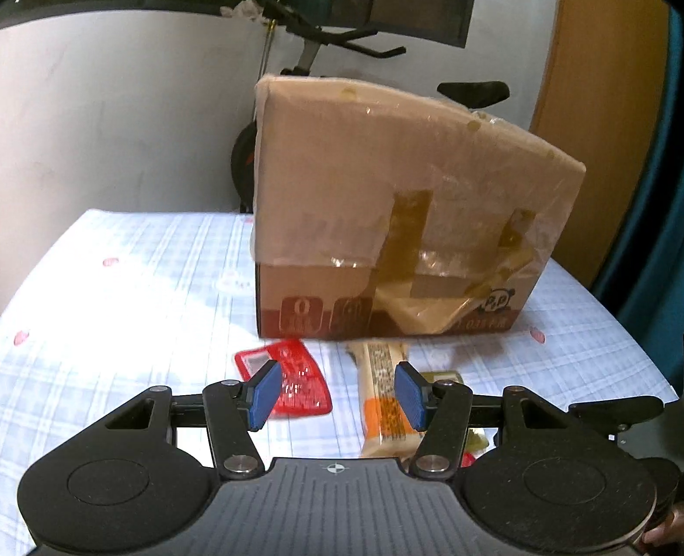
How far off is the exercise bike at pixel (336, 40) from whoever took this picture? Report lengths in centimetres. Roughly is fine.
approximately 79 cm

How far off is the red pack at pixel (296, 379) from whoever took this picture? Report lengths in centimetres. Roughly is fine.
approximately 26 cm

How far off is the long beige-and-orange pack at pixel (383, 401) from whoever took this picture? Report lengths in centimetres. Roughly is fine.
approximately 23 cm

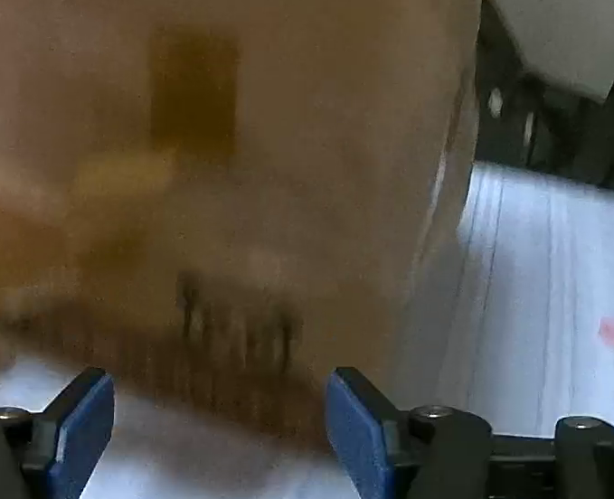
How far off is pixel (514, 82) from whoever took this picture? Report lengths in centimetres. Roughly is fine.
approximately 92 cm

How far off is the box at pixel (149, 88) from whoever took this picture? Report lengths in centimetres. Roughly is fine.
approximately 19 cm

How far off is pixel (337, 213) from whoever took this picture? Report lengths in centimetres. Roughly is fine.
approximately 20 cm

